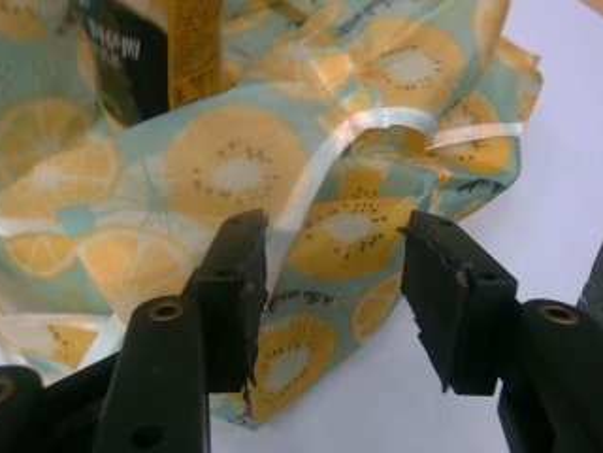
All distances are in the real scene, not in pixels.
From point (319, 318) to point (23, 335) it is 10.4 cm.
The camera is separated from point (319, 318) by 15.8 cm.
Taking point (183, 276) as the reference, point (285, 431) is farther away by 5.3 cm.
